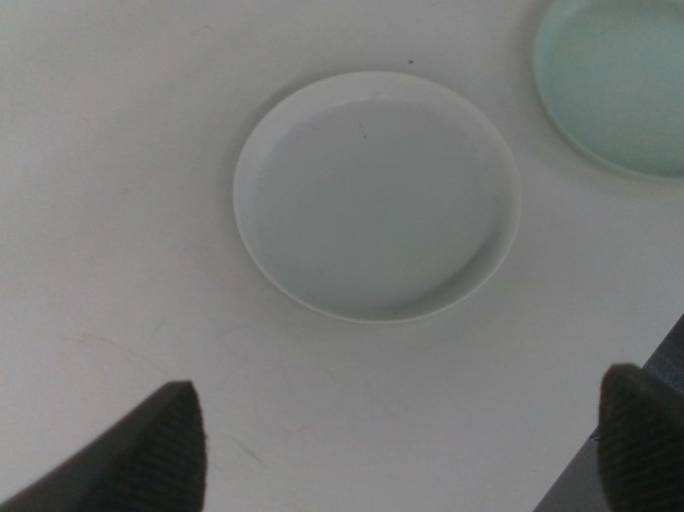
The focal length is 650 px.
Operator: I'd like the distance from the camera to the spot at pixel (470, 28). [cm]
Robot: 54.3 cm
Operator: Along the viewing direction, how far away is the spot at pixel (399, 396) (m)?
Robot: 0.403 m
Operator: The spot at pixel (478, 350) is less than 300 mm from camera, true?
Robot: no
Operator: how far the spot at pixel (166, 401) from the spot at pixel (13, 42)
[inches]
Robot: 20.6 in
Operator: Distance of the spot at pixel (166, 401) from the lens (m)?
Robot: 0.108 m
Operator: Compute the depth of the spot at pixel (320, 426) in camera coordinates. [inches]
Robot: 15.6 in
